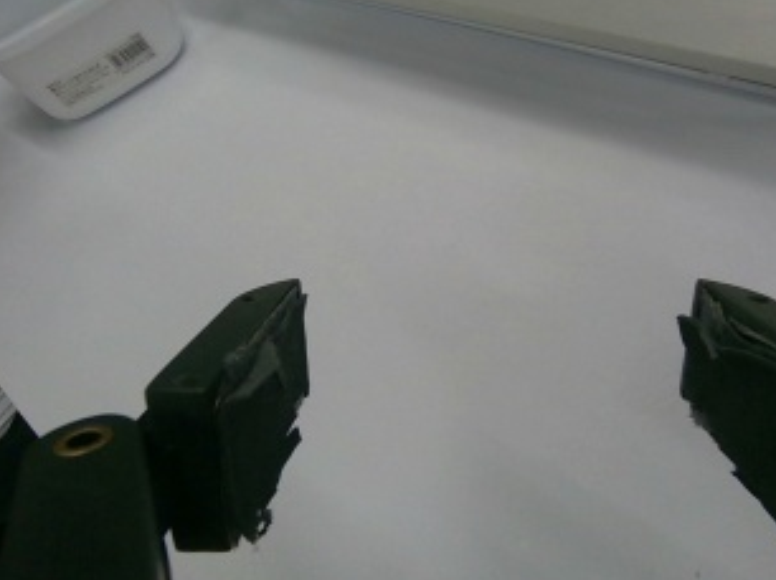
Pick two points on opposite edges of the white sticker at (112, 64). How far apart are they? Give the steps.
Physical span ≈ 6.6 cm
Edge pixels: (58, 97), (147, 44)
Span in the image = √((147 - 58)² + (97 - 44)²) = 104 px
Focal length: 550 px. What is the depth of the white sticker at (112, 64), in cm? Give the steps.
Depth = focal length · physical span / span in the image = 550 · 6.6 / 104 = 34.9 cm
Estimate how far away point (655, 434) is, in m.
0.181
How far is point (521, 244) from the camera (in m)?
0.231
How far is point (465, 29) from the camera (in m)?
0.309
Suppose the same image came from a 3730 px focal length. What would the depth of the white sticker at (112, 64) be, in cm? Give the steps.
Depth = focal length · physical span / span in the image = 3730 · 6.6 / 104 = 236.7 cm
